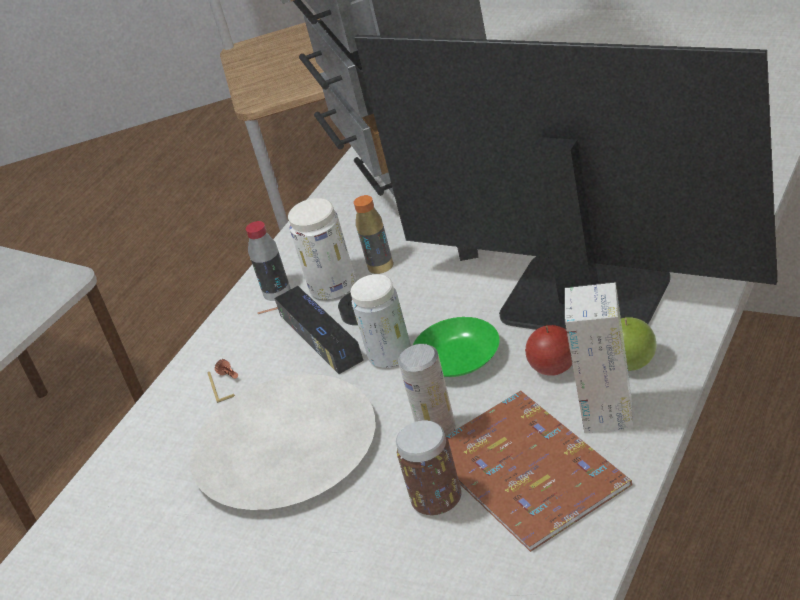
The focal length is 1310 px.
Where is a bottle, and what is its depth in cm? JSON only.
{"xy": [266, 261], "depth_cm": 204.4}
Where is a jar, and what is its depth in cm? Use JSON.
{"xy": [428, 468], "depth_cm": 159.6}
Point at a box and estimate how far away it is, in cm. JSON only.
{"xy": [319, 329], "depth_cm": 194.3}
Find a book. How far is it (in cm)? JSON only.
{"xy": [531, 470], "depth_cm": 166.5}
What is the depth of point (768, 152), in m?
1.631
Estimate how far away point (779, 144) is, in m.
2.140
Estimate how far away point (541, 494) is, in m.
1.629
